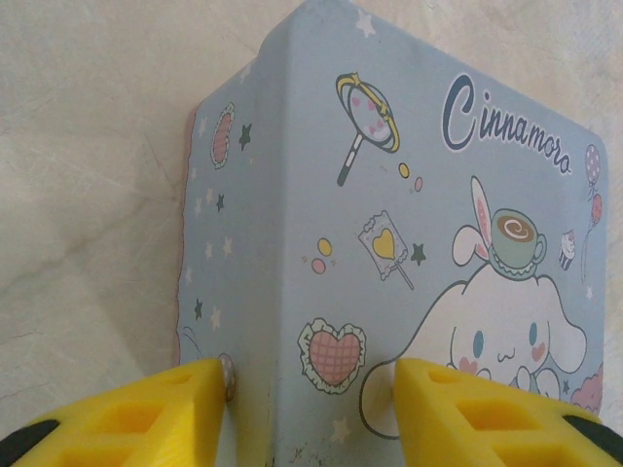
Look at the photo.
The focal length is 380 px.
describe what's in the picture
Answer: A box printed with a cartoon character, hearts and stars sits on a pale marbled surface, with the two gripper fingers at the bottom of the view.
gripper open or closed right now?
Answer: Open
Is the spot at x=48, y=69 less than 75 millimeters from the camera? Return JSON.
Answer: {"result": false}
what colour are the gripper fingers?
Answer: Yellow, with dark tips
